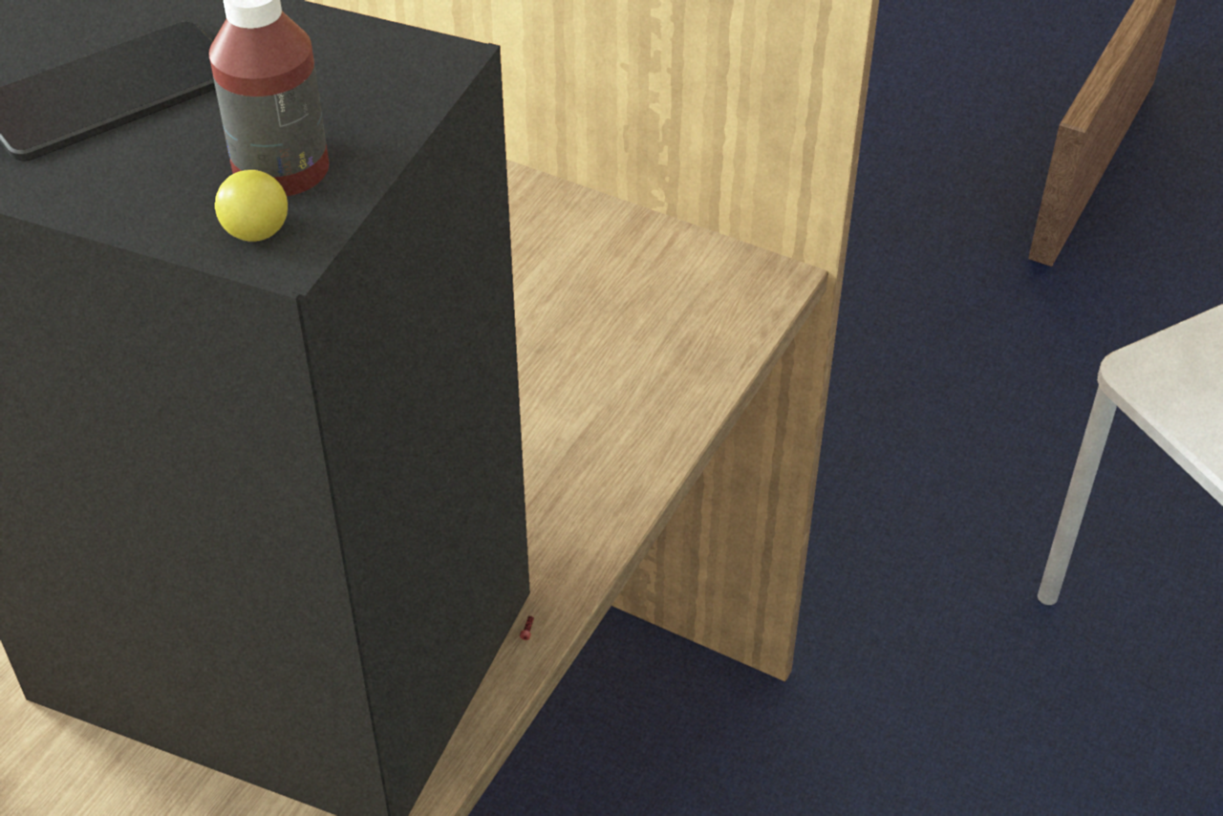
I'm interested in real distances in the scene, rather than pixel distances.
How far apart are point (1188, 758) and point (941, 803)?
0.343m

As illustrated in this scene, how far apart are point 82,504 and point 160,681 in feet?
0.668

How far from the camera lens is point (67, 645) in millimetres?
1346

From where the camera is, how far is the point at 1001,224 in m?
3.035

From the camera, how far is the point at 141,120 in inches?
41.54

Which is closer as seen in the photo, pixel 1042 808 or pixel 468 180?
pixel 468 180

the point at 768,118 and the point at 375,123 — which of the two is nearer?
the point at 375,123

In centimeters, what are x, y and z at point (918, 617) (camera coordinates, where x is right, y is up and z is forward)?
(43.6, -29.8, 243.6)

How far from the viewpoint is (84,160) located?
102.8 centimetres

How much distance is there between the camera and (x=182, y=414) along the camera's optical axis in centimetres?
106.3

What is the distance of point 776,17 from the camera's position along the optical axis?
5.396 ft

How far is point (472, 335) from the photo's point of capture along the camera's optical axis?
47.59 inches

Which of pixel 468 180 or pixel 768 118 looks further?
pixel 768 118

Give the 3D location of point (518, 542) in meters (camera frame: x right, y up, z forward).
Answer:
(-0.079, -0.113, 1.449)

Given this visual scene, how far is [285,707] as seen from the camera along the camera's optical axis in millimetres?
1278

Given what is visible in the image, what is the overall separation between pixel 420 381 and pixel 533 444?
515 millimetres

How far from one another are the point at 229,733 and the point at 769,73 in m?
0.819
